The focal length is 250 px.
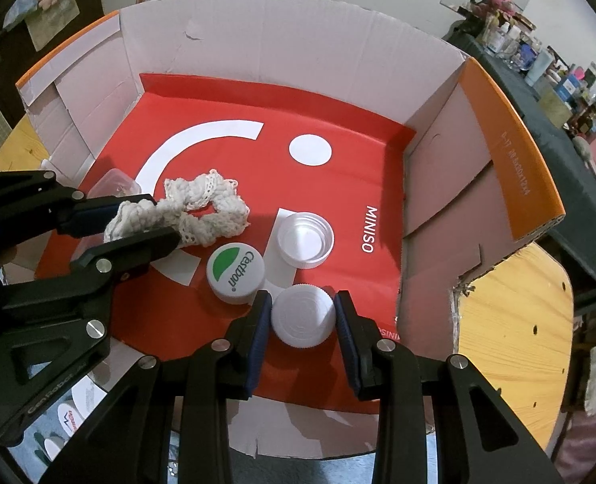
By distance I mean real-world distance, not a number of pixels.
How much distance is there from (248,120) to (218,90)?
0.126 feet

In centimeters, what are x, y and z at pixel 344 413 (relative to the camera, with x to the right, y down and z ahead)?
(2.4, 8.8, 10.3)

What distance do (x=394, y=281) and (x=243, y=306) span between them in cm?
8.8

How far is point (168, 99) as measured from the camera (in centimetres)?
17.4

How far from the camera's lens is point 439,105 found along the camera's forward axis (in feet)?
0.44

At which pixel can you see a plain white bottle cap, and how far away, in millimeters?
(303,320), 107 millimeters

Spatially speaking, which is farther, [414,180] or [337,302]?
[414,180]

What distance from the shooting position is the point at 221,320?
11.7cm

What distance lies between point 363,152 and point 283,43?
0.331 feet

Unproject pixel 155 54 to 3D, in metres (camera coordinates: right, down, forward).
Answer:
(-0.120, -0.155, 0.135)

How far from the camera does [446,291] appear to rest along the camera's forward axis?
10.2 centimetres

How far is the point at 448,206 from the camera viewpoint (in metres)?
0.12

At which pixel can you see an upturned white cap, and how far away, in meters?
(305, 240), 0.132 meters

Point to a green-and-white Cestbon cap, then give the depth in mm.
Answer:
(236, 272), 114 mm

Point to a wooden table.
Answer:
(511, 328)

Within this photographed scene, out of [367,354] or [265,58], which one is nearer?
[367,354]

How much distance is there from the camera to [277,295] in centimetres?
12.5

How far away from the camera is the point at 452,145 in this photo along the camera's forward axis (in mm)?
118

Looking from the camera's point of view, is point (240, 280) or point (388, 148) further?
point (388, 148)

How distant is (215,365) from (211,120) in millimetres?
175

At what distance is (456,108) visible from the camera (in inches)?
4.50
